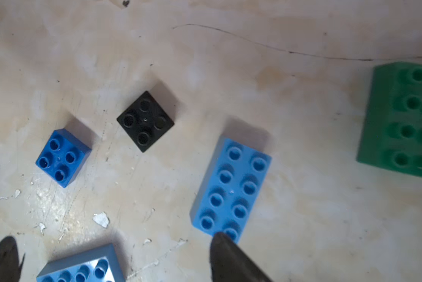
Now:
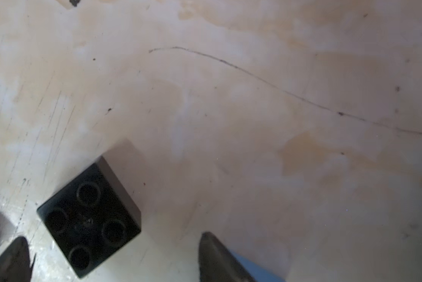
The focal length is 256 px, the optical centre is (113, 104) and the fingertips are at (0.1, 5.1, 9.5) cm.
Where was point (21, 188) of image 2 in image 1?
[102, 115]
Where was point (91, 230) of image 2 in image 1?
[148, 124]
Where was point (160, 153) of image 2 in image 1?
[183, 87]
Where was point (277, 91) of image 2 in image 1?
[251, 43]
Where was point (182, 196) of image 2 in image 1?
[197, 110]
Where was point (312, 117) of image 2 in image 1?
[273, 56]
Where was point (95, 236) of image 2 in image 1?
[150, 127]
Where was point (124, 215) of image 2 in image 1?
[165, 115]
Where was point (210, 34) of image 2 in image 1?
[208, 14]
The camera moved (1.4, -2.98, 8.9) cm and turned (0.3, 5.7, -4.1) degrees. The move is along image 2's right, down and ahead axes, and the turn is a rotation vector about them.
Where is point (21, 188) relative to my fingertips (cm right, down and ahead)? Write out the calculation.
In image 1: (102, 115)
Lens distortion: small
Corrected for the turn = (102, 115) rotated by (-0.3, -5.7, 4.1) degrees = (75, 115)
Shift in y = 115 − 188 = -73 px
Pixels from centre = 115 − 104 = 11 px
Depth = (focal length × move down − pixels from centre × move ahead) ÷ shift = (256 × (-2.98) − 11 × 8.9) ÷ (-73) = (-762.88 − 97.9) ÷ (-73) = -860.78 ÷ (-73) = 11.8 cm
Right of the camera ≈ -4.2 cm
Down from the camera ≈ 3.6 cm
Offset = (right, down, depth) − fingertips = (-4.2, 3.6, 11.8) − (0.1, 5.1, 9.5) = (-4.3, -1.5, 2.3) cm
Is that point where the fingertips would close? no
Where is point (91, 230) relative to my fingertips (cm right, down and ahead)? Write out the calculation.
In image 1: (148, 124)
Lens distortion: small
Corrected for the turn = (148, 124) rotated by (-0.3, -5.7, 4.1) degrees = (121, 127)
Shift in y = 127 − 230 = -103 px
Pixels from centre = 127 − 104 = 23 px
Depth = (focal length × move down − pixels from centre × move ahead) ÷ shift = (256 × (-2.98) − 23 × 8.9) ÷ (-103) = (-762.88 − 204.7) ÷ (-103) = -967.58 ÷ (-103) = 9.4 cm
Right of the camera ≈ -0.8 cm
Down from the camera ≈ 4.3 cm
Offset = (right, down, depth) − fingertips = (-0.8, 4.3, 9.4) − (0.1, 5.1, 9.5) = (-0.9, -0.8, -0.1) cm
Is that point where the fingertips would close? yes
